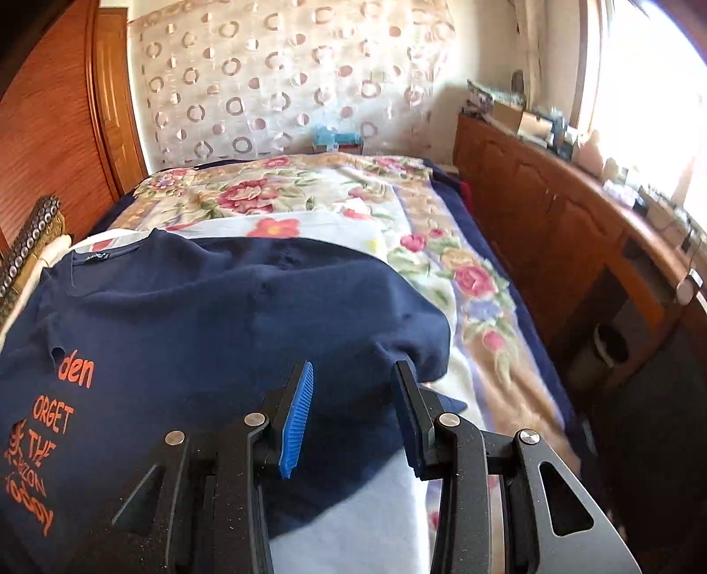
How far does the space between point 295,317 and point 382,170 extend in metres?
1.027

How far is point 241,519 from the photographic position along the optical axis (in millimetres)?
42

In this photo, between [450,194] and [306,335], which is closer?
[306,335]

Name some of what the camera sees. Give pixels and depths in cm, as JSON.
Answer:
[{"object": "floral bedspread", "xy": [310, 194], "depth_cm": 86.6}, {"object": "wooden cabinet", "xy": [552, 211], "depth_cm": 86.0}]

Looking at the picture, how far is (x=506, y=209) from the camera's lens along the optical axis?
1191mm

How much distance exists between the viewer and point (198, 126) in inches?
56.75

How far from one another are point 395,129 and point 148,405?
6.140 feet

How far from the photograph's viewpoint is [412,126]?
59.45 inches

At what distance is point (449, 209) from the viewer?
819 millimetres

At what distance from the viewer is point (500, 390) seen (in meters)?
0.356

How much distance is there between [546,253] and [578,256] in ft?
0.609

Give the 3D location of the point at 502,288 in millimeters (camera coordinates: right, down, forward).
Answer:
(322, -29, 533)

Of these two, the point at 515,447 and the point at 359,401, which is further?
the point at 359,401

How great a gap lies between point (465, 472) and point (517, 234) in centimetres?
136.2

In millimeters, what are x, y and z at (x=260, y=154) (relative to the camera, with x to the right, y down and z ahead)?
(-613, -1015, 1658)

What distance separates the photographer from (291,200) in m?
0.838

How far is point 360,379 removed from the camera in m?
0.130

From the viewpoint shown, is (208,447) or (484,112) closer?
(208,447)
